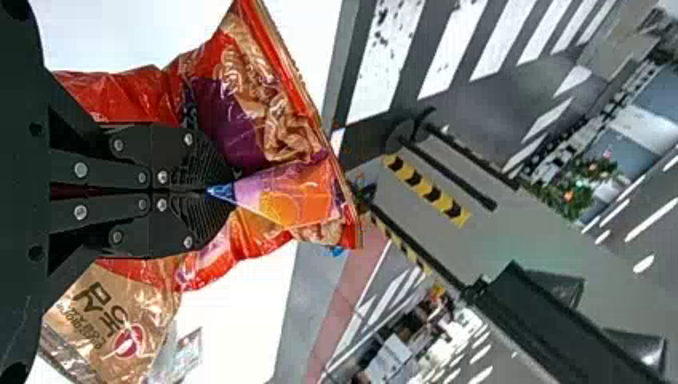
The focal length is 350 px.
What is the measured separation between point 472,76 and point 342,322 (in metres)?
4.388

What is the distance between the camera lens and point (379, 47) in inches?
72.92

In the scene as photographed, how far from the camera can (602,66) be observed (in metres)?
5.091

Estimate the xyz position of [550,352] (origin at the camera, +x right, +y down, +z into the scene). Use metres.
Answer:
(0.905, 0.696, 1.470)

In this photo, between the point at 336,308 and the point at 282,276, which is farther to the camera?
the point at 336,308

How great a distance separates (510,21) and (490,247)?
1.808 meters

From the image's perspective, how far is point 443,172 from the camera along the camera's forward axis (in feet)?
7.915

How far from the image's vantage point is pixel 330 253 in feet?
10.858

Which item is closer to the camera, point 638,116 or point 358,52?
point 358,52

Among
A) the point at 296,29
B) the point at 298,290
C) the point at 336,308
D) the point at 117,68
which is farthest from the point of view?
the point at 336,308

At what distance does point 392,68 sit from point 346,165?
0.723m

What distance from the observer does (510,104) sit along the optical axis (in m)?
4.282

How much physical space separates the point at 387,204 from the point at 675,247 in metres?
4.743

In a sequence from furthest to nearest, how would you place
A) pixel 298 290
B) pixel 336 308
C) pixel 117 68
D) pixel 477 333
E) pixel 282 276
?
pixel 477 333, pixel 336 308, pixel 298 290, pixel 282 276, pixel 117 68

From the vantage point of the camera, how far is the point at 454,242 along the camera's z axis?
2.527 metres

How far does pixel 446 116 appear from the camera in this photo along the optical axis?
10.187 feet

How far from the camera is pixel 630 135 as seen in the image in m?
10.876

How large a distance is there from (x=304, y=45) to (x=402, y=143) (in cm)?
216.4

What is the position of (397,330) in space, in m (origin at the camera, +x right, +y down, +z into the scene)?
(1.841, 4.440, 10.956)

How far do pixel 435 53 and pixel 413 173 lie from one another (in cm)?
86.1

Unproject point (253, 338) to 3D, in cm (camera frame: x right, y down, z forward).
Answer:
(-30.9, 53.4, 124.5)

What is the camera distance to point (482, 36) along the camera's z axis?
8.456 ft
